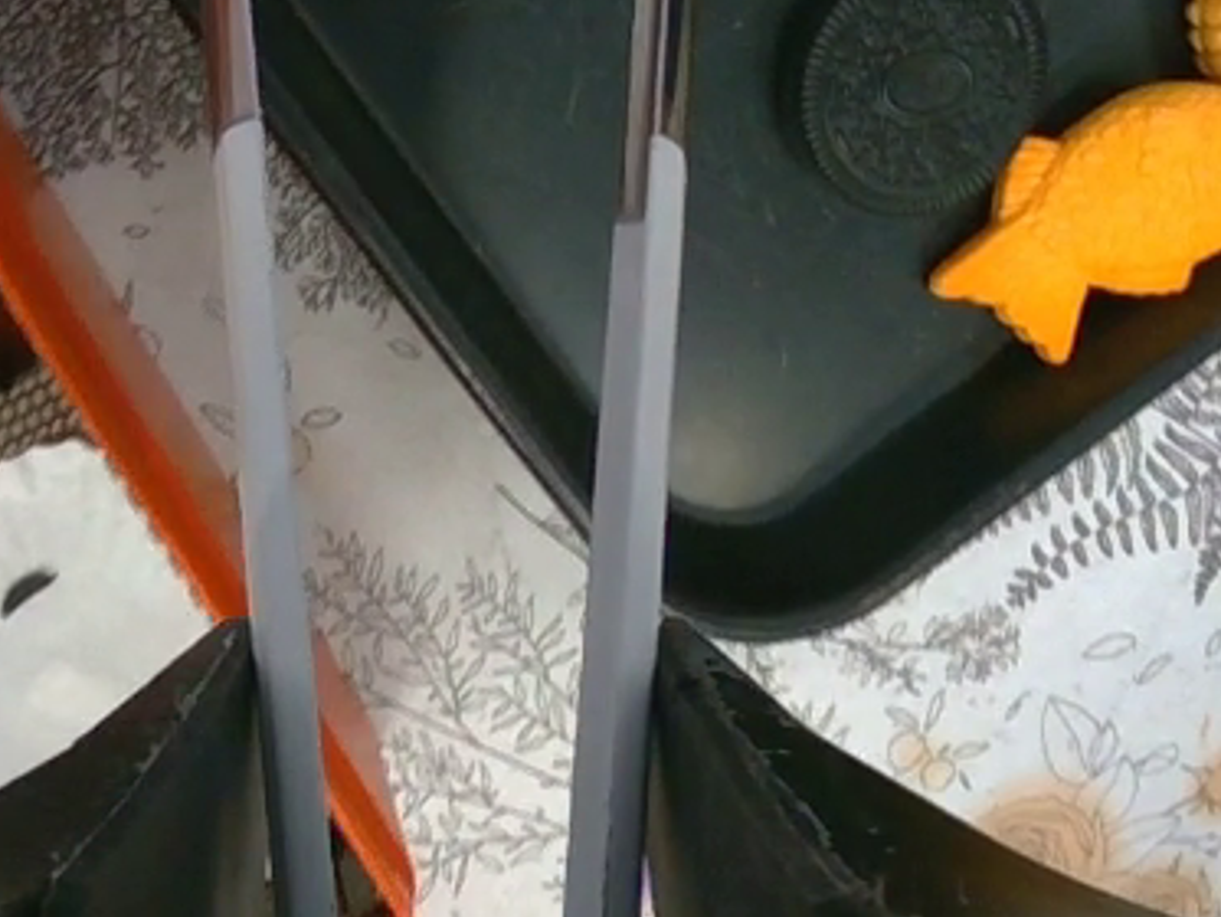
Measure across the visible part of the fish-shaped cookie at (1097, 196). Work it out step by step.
True size ≈ 3.5 cm
Endpoints: (1060, 136), (1159, 295)
Size in pixels = √((1159 − 1060)² + (295 − 136)²) = 187 px
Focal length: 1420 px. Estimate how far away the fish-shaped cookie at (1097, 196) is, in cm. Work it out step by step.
Depth = focal length × true size / size in pixels = 1420 × 3.5 / 187 = 26.6 cm
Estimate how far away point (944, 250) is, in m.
0.265
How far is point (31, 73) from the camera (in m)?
0.226
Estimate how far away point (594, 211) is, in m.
0.251
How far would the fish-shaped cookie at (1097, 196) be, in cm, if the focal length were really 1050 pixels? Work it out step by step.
Depth = focal length × true size / size in pixels = 1050 × 3.5 / 187 = 19.7 cm
